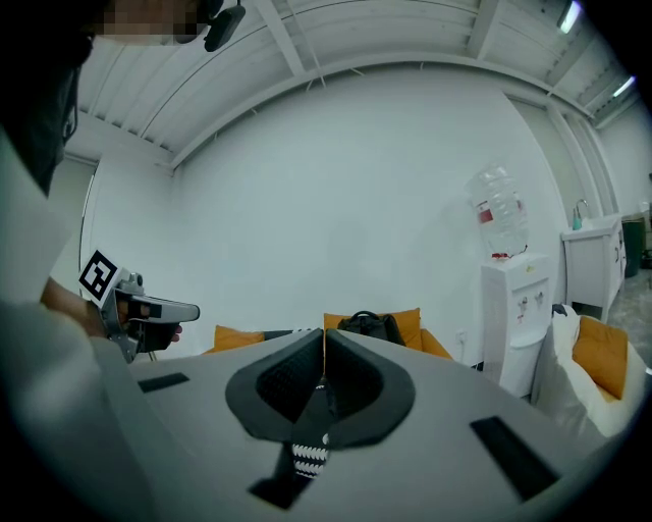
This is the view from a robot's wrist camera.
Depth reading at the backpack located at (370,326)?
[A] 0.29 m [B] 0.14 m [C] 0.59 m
C
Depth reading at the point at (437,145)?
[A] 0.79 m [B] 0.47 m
A
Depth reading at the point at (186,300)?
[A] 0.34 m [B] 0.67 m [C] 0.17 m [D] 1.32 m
D
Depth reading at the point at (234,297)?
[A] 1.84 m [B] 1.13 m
B
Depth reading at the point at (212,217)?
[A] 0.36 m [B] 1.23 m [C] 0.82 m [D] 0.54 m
B
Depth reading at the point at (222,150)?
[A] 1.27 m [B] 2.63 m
A
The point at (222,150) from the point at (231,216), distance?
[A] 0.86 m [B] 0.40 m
A
